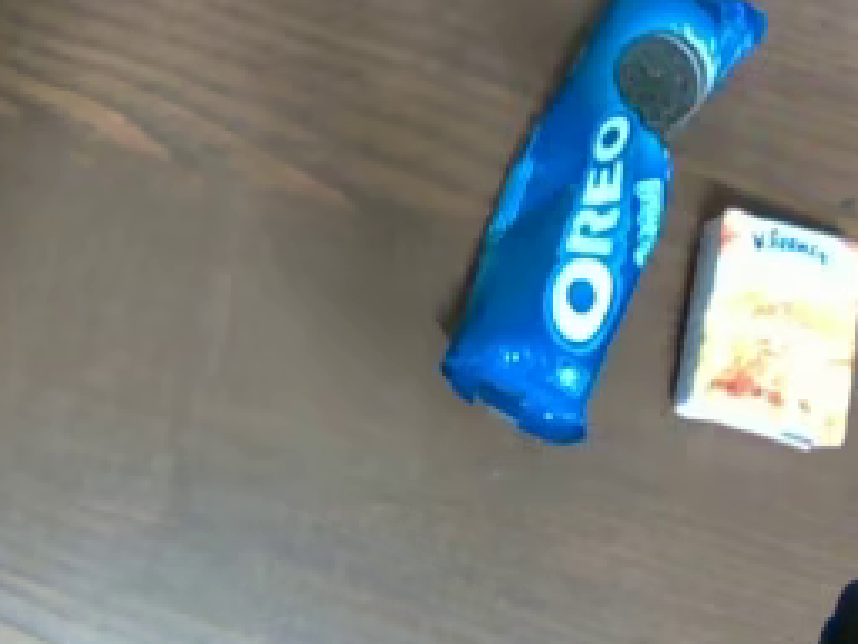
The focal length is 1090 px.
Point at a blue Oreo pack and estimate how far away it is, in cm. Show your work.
Position in the image: (578, 216)
Endpoints: (521, 156), (659, 218)
Apparent span = √((659 - 521)² + (218 - 156)²) = 151 px
Real span ≈ 5.6 cm
Distance from the camera = focal length × real span / apparent span = 1090 × 5.6 / 151 = 40.4 cm
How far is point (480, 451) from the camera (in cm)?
39.4
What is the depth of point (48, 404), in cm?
39.8
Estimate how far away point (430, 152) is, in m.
0.425
